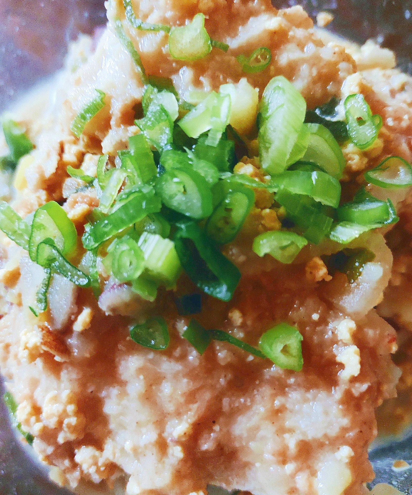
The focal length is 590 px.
The chopped green onion seen at <279, 124> measures 0.3 in across.
End to end, the thin green onion sliver seen at <130, 49> spans about 0.6 in.
